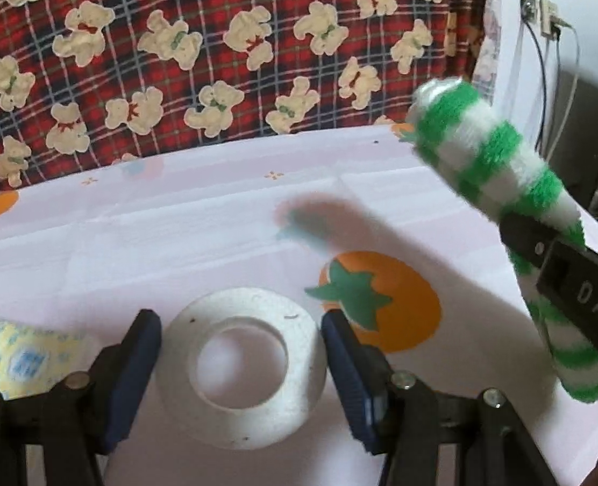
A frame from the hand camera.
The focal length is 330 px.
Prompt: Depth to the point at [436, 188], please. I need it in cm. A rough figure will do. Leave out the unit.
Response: 33

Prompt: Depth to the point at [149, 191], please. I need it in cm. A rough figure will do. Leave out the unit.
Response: 31

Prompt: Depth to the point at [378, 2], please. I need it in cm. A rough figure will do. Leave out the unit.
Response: 35

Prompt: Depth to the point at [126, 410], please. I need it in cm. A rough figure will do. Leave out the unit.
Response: 7

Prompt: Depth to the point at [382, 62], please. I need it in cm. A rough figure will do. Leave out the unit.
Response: 41

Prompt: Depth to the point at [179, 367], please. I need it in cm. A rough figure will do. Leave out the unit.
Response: 11

